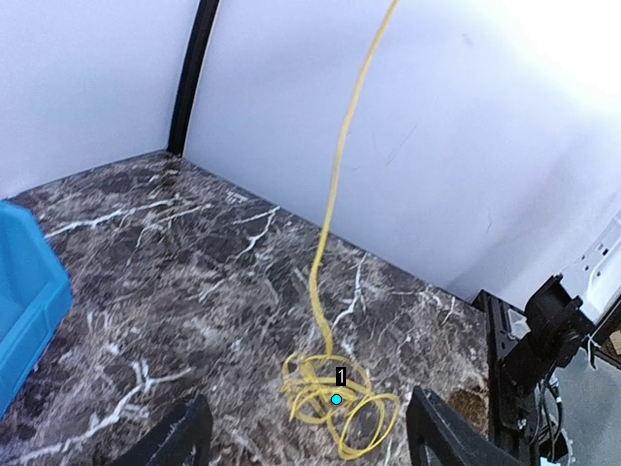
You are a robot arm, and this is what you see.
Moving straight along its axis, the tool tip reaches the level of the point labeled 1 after 14.0 centimeters.
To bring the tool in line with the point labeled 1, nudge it right.
